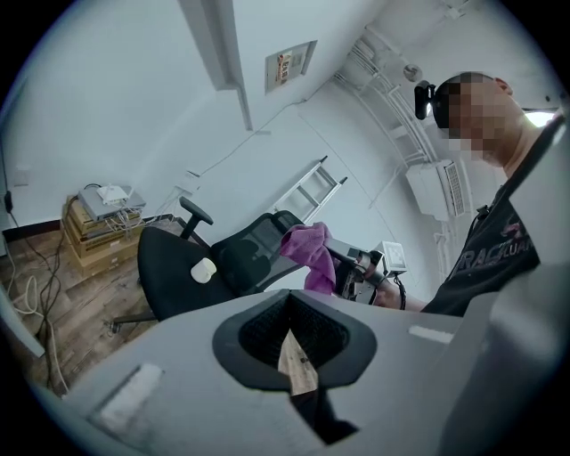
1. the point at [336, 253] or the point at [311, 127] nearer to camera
The nearer one is the point at [336, 253].
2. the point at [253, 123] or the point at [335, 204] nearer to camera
The nearer one is the point at [253, 123].
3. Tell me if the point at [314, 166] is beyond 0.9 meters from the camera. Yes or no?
Yes.
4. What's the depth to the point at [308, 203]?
Depth: 1.62 meters.
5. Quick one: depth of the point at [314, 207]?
1.51 meters, roughly.
